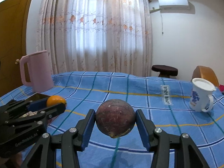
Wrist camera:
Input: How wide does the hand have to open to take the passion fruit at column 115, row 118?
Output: About 4.7 centimeters
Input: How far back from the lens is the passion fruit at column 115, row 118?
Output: About 9.6 centimeters
